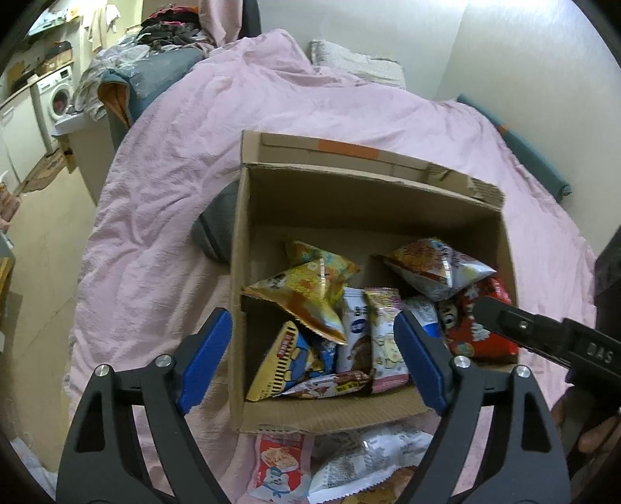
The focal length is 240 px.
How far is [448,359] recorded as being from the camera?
0.212 feet

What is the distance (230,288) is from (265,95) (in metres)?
0.624

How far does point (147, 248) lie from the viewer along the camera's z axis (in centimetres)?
25.7

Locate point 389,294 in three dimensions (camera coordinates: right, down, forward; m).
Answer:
(0.072, 0.043, 0.213)

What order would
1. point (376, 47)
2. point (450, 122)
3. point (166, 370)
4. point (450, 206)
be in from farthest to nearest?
point (376, 47)
point (450, 122)
point (450, 206)
point (166, 370)

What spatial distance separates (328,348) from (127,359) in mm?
208

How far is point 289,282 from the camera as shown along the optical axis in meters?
0.188

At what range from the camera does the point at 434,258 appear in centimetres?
21.1

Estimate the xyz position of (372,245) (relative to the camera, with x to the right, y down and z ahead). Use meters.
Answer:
(0.072, -0.004, 0.275)

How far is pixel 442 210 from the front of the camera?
22.2 centimetres

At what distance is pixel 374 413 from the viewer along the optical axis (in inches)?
5.56

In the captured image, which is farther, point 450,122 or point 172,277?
point 450,122

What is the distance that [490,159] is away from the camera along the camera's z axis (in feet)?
2.264

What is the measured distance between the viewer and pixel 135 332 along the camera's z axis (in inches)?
7.58

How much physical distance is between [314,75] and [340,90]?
11.9 centimetres

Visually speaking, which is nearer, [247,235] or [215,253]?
[247,235]

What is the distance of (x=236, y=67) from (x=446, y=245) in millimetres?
646
